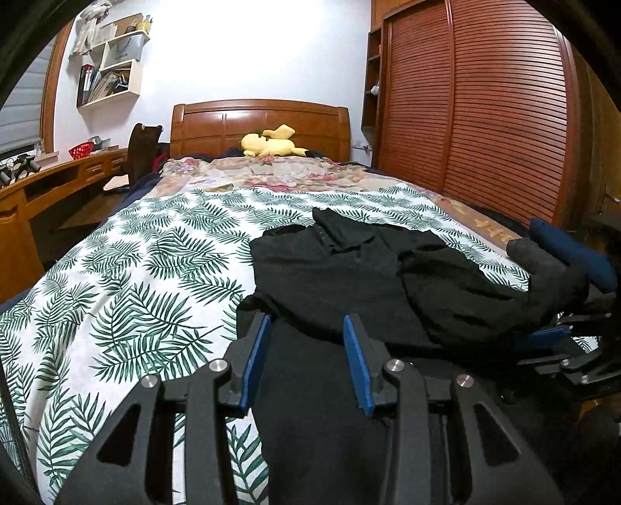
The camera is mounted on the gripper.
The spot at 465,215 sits 70.9cm from the camera.
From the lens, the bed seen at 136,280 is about 30.9cm away.
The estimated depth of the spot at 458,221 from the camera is 69.5cm.
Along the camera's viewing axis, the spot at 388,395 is 6.3cm out.
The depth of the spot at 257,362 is 8.5cm.
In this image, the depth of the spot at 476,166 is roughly 84.3cm.
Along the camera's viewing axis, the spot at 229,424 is 15.3cm out.
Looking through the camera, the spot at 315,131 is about 173.0cm away.
